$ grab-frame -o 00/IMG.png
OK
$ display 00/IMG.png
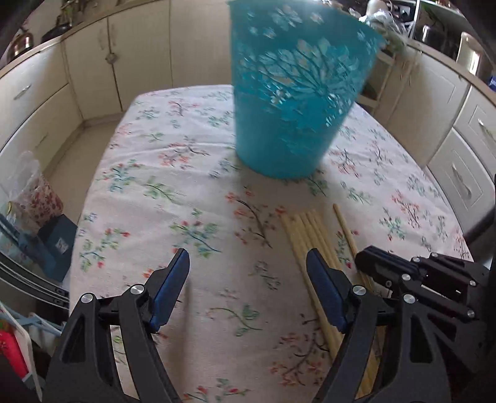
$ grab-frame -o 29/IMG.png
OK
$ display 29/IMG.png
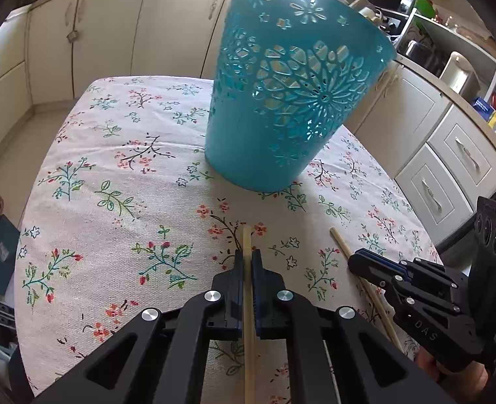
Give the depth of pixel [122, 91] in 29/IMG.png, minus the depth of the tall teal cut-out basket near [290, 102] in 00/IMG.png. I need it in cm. 9.3 cm
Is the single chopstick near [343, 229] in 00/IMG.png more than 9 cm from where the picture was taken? Yes
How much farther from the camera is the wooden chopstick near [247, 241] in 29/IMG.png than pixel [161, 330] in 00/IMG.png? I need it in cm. 4.5 cm
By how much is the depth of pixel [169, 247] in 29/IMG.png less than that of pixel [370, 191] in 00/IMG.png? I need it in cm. 7.3 cm
